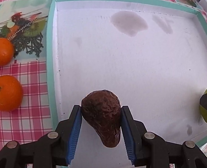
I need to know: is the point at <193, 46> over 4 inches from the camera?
Yes
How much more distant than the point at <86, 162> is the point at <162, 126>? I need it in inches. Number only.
1.1
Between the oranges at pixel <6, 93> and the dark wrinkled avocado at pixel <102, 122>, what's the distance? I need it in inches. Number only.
3.7
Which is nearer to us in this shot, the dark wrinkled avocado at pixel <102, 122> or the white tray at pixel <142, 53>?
dark wrinkled avocado
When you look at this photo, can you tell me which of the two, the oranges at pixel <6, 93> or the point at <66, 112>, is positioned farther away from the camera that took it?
point at <66, 112>
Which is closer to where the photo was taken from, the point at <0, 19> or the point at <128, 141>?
point at <128, 141>
